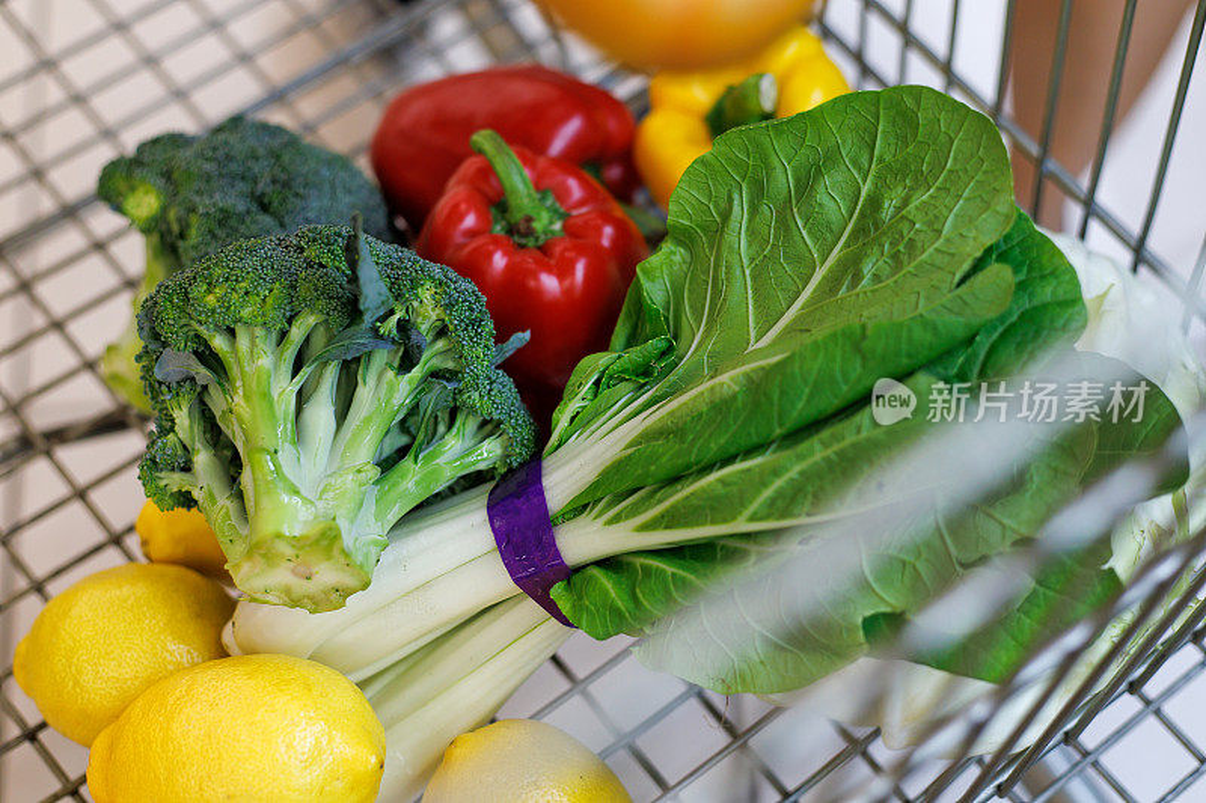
1. Could you tell me whether the green leafy vegetable would fit into a gap 10 centimetres wide? True or false?
False.
2. Let's figure out how wide the broccoli floret located at [320, 404] is. Roughly is fine.
12 centimetres.
3. Determine the distance from the yellow lemon located at [116, 642] to the green leafy vegetable located at [786, 412]. Roughly is fine.
25 centimetres.
4. What's the camera depth reading for the yellow bell pepper located at [728, 100]? Roughly is fine.
74 centimetres.
